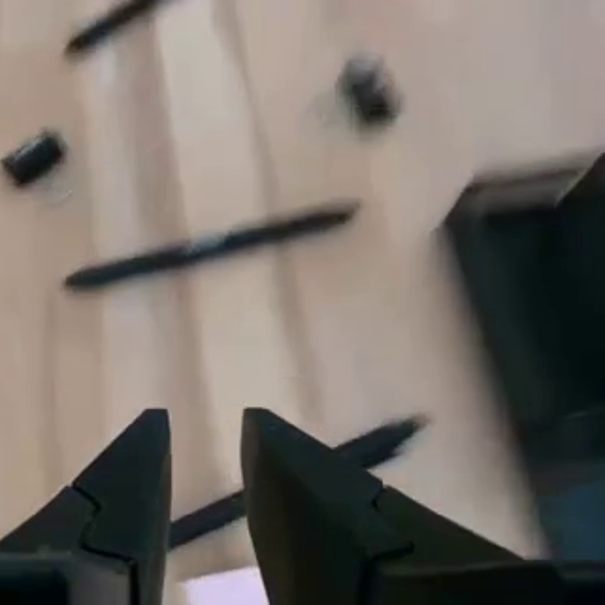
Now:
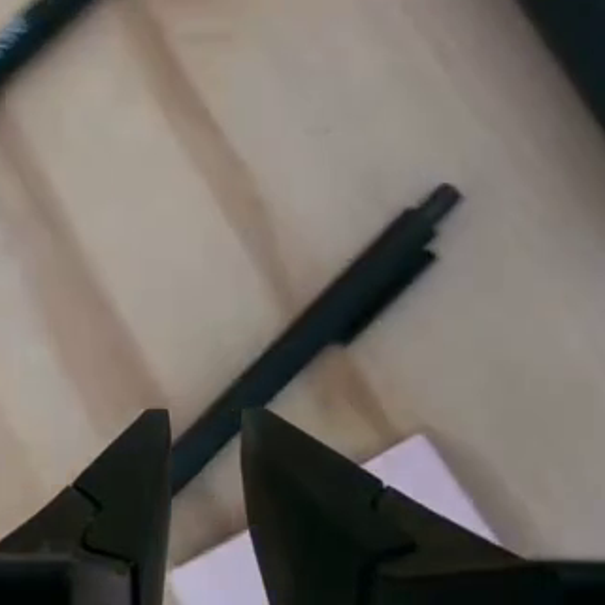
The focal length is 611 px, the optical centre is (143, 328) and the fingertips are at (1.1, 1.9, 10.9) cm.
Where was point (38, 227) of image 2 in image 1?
[181, 346]
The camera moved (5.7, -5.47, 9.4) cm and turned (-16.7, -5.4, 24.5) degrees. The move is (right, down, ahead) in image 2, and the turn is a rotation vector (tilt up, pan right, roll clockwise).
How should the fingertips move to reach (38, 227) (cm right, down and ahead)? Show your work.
Same point in image 1: (181, 346)
Lens distortion: small
Without the rotation = (181, 346) rotated by (16.7, 5.4, -24.5) degrees = (206, 138)
Shift in x = 206 - 38 = 168 px
Pixels from centre = 206 - 143 = 63 px
Depth = (focal length * move right - pixels from centre * move ahead) / shift = (611 * 5.7 - 63 * 9.4) / 168 = (3482.7 - 592.2) / 168 = 2890.5 / 168 = 17.2 cm
Right of the camera = (x - centre x) * depth / focal length = (38 - 143) * 17.2 / 611 = -3.0 cm
Down from the camera = (y - centre y) * depth / focal length = (227 - 328) * 17.2 / 611 = -2.8 cm
Offset = (right, down, depth) - fingertips = (-3.0, -2.8, 17.2) - (1.1, 1.9, 10.9) = (-4.1, -4.7, 6.3) cm
Between the fingers? no
